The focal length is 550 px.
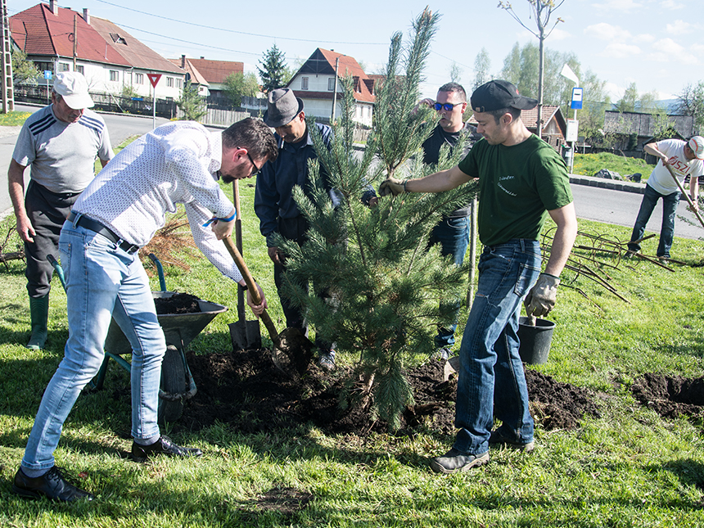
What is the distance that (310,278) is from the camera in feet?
10.5

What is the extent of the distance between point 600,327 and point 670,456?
230cm

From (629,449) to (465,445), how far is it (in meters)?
1.07

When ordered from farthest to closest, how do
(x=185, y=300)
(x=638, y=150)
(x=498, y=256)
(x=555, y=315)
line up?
(x=638, y=150) → (x=555, y=315) → (x=185, y=300) → (x=498, y=256)

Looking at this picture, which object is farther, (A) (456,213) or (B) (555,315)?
(B) (555,315)

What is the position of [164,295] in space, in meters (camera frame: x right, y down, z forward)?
(-1.26, 0.21, 3.68)

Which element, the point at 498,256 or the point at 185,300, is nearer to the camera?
the point at 498,256

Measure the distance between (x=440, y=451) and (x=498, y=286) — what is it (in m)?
1.02

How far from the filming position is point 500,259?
2983mm

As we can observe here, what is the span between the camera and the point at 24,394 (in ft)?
11.1

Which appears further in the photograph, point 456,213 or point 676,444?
point 456,213

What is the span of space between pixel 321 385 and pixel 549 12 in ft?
14.1

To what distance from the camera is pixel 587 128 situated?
45548 mm

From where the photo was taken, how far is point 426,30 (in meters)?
2.74

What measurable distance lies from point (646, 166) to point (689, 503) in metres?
32.6

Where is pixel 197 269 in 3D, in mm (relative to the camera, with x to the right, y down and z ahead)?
(-1824, 68, 6468)

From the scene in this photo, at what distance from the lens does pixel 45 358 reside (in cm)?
394

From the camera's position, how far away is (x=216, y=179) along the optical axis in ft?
9.13

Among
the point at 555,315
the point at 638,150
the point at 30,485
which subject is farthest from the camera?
the point at 638,150

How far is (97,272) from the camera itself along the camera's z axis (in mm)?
2380

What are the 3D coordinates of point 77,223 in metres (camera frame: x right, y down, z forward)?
(-1.21, -0.18, 2.41)

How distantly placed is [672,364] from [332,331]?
319cm

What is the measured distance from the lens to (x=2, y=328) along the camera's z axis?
4427 millimetres
